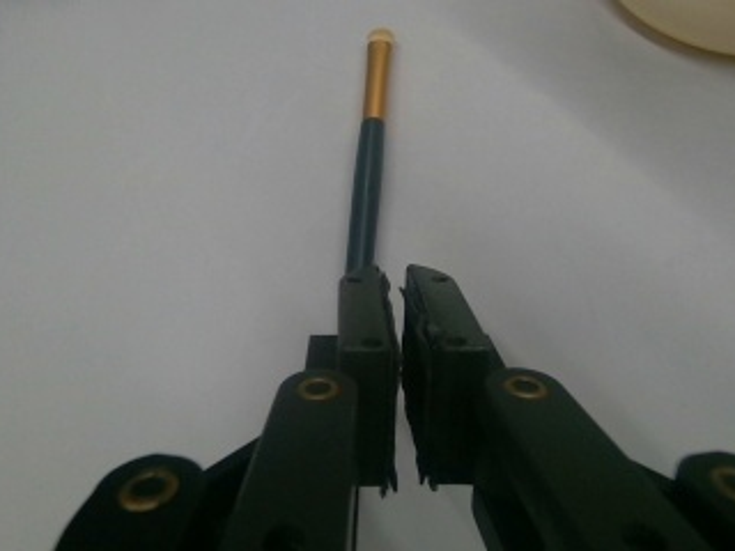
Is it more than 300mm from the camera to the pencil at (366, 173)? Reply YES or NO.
NO
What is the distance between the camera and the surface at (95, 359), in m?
approx. 0.134m
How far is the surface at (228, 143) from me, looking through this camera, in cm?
approx. 16.3cm
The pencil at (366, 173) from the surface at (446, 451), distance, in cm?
approx. 9.5cm
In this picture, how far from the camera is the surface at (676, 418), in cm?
approx. 11.8cm
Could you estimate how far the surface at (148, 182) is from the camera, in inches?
approx. 6.2in
